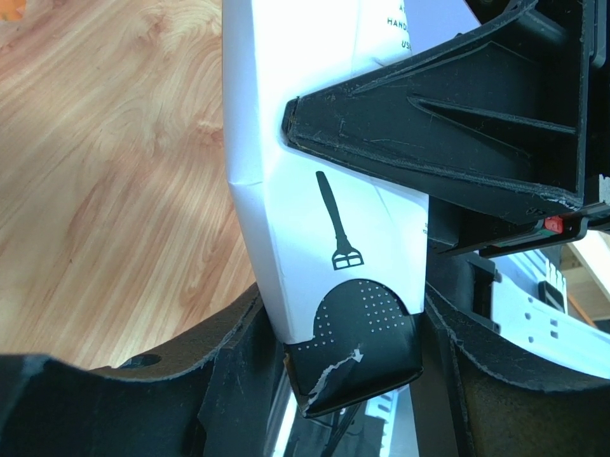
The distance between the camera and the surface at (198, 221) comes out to 13.3 in.
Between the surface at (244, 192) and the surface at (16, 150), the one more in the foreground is the surface at (244, 192).
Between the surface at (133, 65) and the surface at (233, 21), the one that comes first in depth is the surface at (233, 21).
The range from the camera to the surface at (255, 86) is 4.2 in.
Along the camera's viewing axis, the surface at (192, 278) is 12.7 in out.
